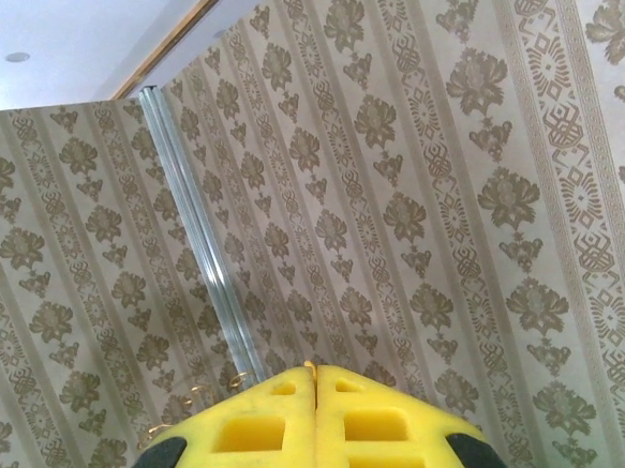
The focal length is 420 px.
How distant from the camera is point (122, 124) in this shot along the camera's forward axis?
2.741 feet

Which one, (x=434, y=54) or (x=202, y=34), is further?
(x=202, y=34)

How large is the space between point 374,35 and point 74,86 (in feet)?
10.991

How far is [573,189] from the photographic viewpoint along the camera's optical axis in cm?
42.7

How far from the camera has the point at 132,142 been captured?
0.846 metres

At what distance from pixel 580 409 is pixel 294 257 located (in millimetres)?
471

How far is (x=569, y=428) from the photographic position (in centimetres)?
51.3

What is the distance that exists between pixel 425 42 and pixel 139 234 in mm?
637

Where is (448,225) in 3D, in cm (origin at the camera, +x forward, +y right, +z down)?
(53.5, 17.4, -1.1)

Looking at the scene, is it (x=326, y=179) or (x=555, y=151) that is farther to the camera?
(x=326, y=179)

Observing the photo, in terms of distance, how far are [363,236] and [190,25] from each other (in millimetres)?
2882

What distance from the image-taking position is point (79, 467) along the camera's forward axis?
0.721 m

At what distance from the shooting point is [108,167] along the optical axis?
0.810 metres

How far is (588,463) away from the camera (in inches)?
20.10

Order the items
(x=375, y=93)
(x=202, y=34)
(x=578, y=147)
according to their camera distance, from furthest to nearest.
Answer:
(x=202, y=34), (x=375, y=93), (x=578, y=147)

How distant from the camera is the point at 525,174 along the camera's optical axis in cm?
45.3

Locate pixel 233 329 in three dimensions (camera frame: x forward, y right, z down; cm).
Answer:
(93.7, -17.8, 21.3)

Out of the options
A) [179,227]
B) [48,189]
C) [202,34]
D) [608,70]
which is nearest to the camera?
[608,70]

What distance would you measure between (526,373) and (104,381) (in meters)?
0.702

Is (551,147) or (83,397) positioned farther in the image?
(83,397)

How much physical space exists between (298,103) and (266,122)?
83mm

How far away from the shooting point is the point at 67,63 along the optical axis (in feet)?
9.235

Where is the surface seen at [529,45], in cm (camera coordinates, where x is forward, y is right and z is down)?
(41.1, 21.5, -18.8)
